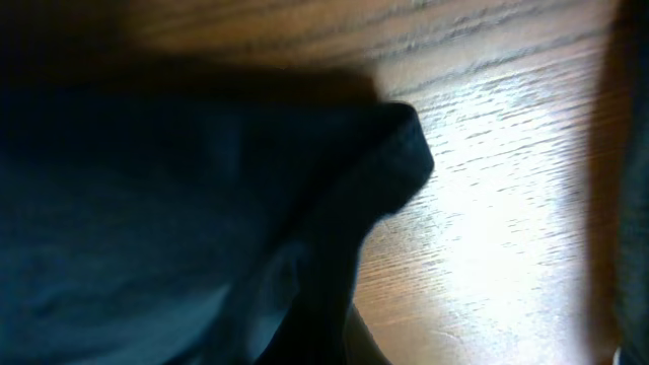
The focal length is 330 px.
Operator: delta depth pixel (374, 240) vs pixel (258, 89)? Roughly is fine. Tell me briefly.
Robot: Estimated 3 cm.
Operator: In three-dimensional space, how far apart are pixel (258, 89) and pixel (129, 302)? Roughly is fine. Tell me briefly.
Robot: Estimated: 10 cm.
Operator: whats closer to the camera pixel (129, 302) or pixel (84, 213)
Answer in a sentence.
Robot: It's pixel (84, 213).
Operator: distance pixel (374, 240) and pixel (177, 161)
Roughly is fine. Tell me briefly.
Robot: Estimated: 7 cm.
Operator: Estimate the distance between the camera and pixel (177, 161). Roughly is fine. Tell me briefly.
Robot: 9 cm.
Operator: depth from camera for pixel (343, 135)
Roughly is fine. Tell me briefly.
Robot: Close to 10 cm.
